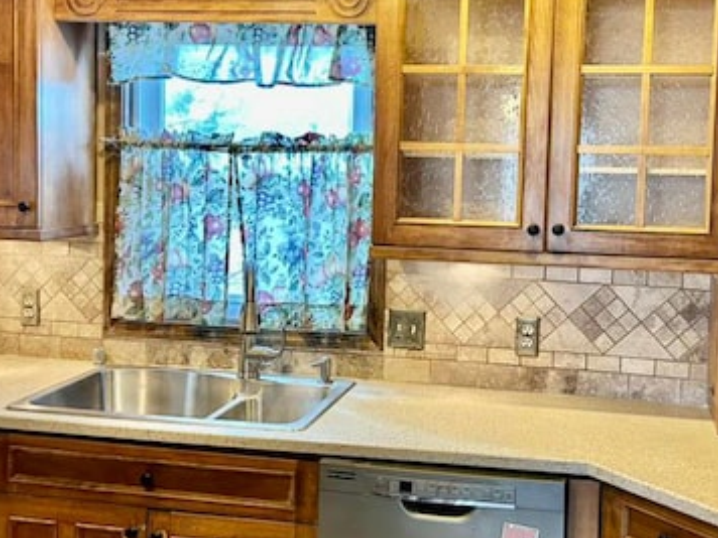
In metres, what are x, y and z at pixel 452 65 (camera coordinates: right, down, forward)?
(0.26, -0.56, 2.36)

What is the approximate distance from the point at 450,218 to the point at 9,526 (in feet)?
4.78

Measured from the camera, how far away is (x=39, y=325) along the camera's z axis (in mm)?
3116

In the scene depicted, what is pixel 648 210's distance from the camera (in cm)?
226

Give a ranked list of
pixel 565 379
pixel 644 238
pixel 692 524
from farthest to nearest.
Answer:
pixel 565 379
pixel 644 238
pixel 692 524

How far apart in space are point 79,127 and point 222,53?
518 millimetres

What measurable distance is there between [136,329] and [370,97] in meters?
1.12

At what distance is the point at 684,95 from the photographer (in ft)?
7.23

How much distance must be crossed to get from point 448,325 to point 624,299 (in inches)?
21.9

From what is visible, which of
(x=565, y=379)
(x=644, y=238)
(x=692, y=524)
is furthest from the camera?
(x=565, y=379)

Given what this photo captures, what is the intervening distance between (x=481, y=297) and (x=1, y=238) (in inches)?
57.6

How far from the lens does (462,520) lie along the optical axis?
7.08 ft

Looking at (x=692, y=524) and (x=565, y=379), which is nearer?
(x=692, y=524)

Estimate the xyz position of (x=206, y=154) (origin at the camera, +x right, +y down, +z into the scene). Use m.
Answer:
(-0.50, -0.38, 2.89)

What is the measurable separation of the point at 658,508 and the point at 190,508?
118 centimetres

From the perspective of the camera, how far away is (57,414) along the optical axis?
2.45 meters

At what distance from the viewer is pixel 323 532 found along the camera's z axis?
7.40 feet

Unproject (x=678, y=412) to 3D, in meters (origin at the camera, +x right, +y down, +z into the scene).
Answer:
(0.94, 0.42, 2.51)

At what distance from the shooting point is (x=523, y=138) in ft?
7.60

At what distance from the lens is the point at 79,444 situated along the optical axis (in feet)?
7.88

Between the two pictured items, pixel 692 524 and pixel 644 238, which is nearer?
pixel 692 524

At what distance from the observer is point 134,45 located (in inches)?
113
